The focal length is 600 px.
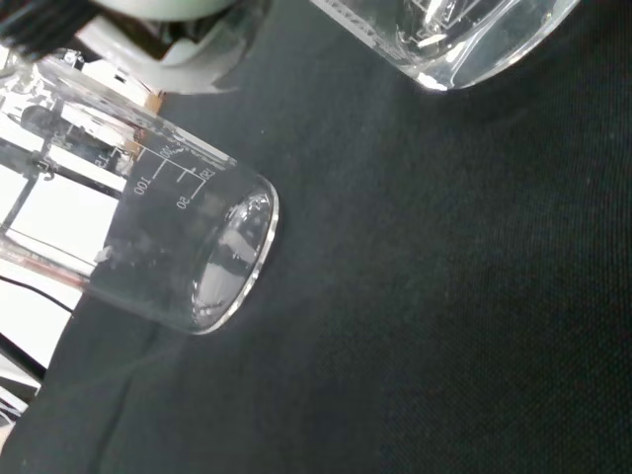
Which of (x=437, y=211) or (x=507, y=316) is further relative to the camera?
(x=437, y=211)

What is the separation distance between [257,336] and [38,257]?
69mm

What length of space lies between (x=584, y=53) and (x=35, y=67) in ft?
0.454

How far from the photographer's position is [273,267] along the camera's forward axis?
19.3cm

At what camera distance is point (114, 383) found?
279 millimetres

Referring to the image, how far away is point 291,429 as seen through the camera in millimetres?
142

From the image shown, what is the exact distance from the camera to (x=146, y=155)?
191mm

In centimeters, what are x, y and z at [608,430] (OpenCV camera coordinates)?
(3.8, 2.6, 8.1)

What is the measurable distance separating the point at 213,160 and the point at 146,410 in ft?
0.320

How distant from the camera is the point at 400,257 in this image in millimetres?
138

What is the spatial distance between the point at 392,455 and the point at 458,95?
8.7cm

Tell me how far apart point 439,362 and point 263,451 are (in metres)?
0.059

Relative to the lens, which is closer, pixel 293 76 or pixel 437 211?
pixel 437 211

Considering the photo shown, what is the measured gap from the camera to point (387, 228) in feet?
0.485

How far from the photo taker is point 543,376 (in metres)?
0.093

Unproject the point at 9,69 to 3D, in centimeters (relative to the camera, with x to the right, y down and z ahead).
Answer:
(-8.2, -4.5, 16.1)

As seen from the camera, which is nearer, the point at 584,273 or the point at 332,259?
the point at 584,273

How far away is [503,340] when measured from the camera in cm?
10.2

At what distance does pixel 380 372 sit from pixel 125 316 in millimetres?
227

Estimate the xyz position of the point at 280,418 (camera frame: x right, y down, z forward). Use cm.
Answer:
(-0.9, 4.4, 14.8)

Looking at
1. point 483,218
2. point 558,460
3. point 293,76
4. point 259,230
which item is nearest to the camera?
point 558,460

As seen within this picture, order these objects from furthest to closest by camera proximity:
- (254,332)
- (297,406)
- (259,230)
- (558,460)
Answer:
(259,230)
(254,332)
(297,406)
(558,460)

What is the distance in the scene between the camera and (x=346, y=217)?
0.551 feet
